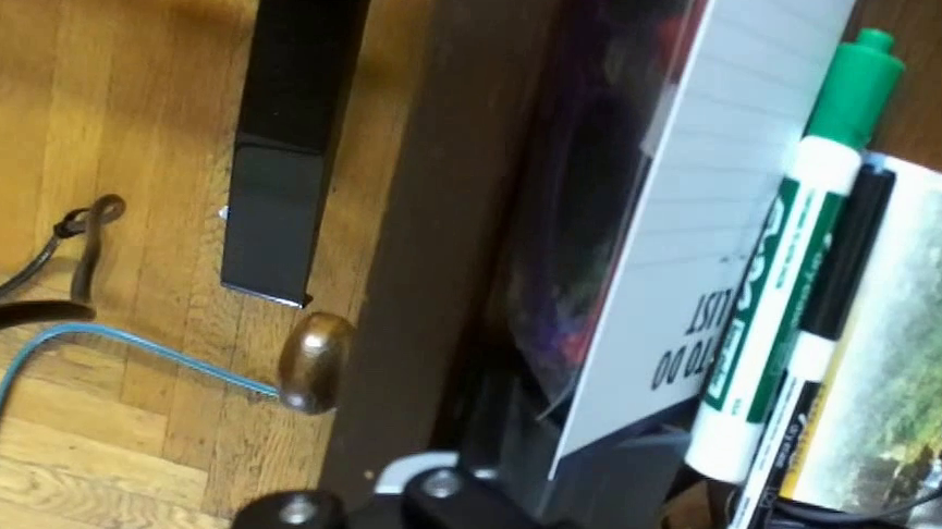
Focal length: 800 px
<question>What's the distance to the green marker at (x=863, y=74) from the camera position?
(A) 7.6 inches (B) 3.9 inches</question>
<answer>A</answer>
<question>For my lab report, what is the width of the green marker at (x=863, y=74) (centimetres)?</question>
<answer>1.6 centimetres</answer>
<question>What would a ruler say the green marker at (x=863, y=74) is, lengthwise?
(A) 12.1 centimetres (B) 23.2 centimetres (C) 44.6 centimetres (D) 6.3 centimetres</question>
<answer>A</answer>
